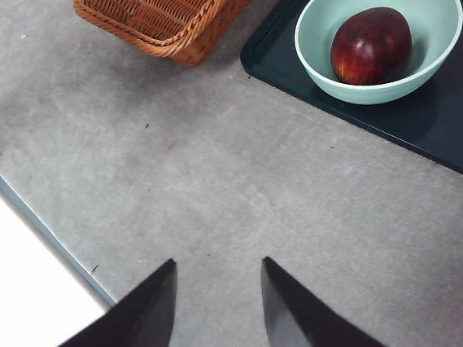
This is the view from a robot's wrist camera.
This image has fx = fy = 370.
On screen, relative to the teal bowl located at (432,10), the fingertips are lower.
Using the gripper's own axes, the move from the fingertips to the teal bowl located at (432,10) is 17.3 cm right, 9.4 cm up and 22.1 cm forward.
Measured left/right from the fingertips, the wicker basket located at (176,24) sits 4.7 cm left.
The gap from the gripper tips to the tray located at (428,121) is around 25.8 cm.
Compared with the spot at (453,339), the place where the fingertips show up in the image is higher.
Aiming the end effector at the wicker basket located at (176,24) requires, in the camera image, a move up.
